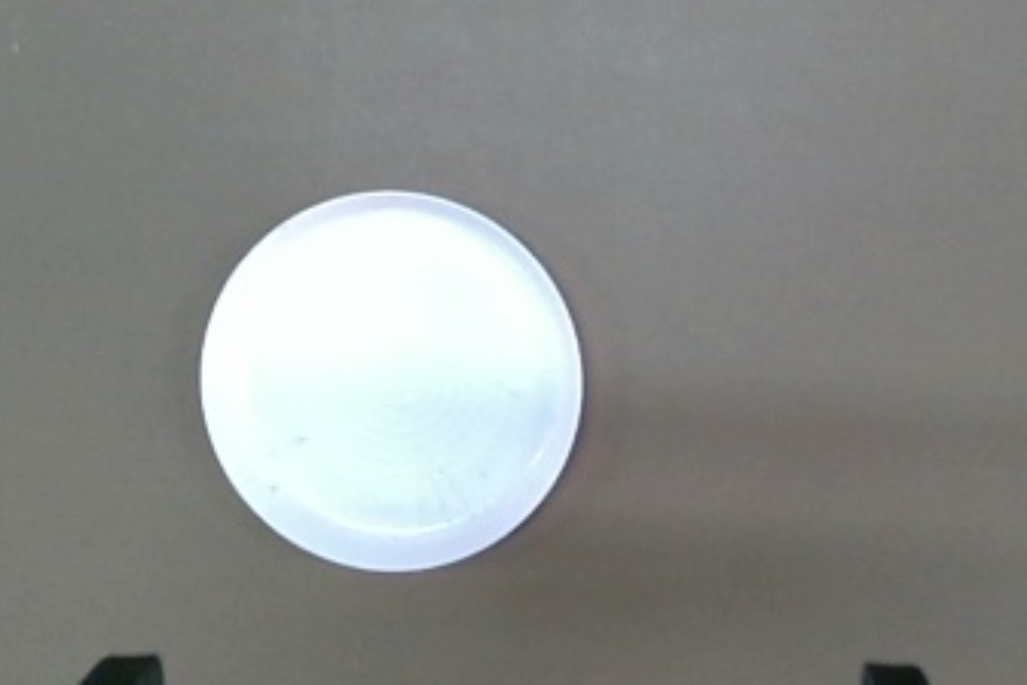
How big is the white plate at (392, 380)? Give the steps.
Actual size ≈ 18.4 cm
Edge pixels: (257, 246), (525, 515)
Size in pixels = √((525 - 257)² + (515 - 246)²) = 380 px
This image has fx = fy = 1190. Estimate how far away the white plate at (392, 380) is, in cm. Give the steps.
Distance from the camera = focal length · actual size / size in pixels = 1190 · 18.4 / 380 = 57.6 cm
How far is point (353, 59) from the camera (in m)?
0.579
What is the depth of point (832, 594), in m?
0.584
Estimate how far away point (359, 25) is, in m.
0.578
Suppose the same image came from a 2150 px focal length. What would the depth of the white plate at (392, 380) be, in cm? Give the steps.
Distance from the camera = focal length · actual size / size in pixels = 2150 · 18.4 / 380 = 104.1 cm
